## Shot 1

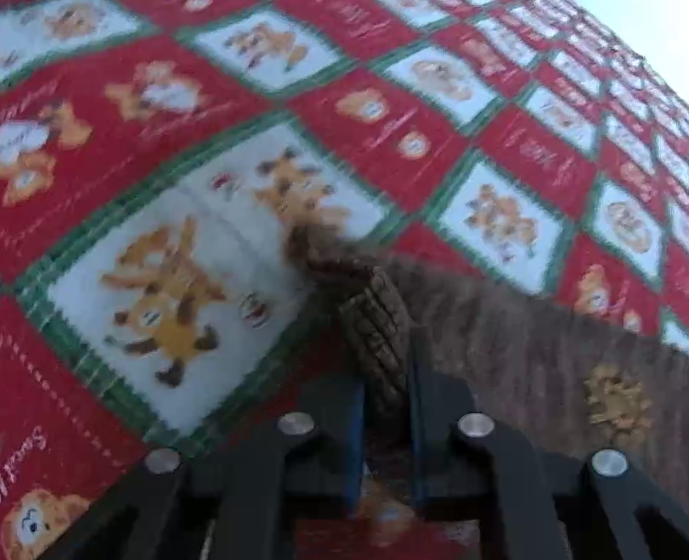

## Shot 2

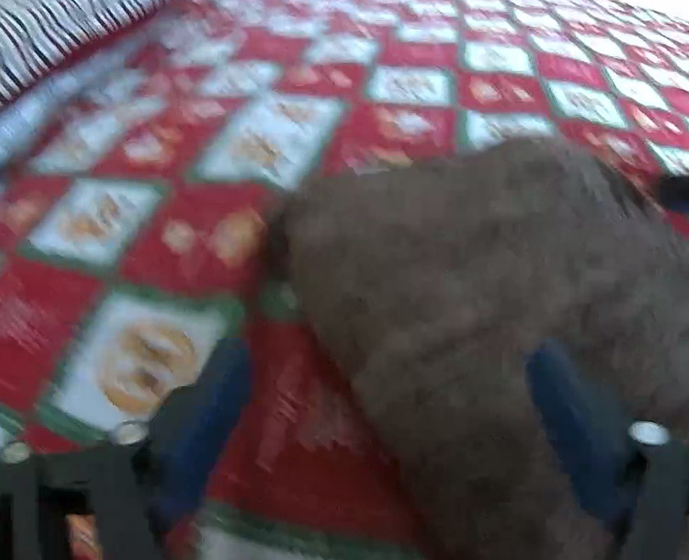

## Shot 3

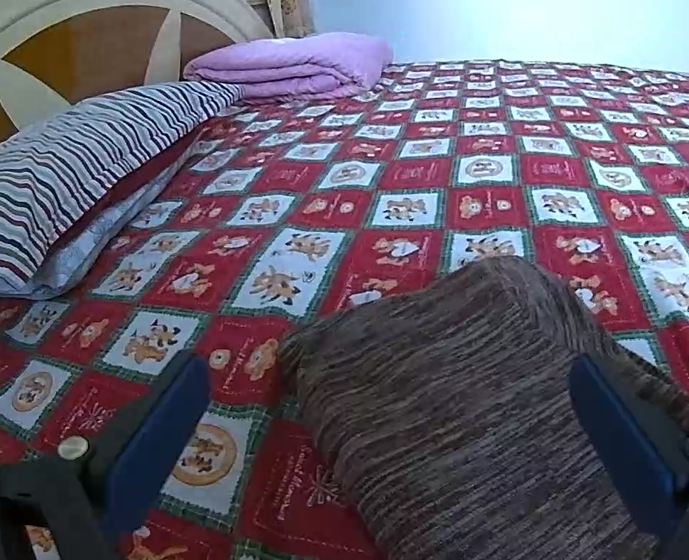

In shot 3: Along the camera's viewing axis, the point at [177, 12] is 104.1 cm out.
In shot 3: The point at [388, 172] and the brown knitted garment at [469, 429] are 44.5 cm apart.
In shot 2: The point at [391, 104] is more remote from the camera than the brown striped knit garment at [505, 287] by 20.4 cm.
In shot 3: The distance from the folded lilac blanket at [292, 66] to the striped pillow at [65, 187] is 74.5 cm.
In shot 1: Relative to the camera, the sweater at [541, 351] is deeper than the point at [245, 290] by 3.7 cm.
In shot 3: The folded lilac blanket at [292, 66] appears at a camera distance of 100.2 cm.
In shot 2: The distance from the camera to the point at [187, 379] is 18.4 cm.
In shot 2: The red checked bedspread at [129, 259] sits 23.4 cm from the camera.
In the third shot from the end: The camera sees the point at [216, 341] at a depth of 14.9 cm.
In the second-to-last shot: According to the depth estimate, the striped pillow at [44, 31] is 32.0 cm from the camera.
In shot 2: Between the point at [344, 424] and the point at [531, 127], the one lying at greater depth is the point at [531, 127].
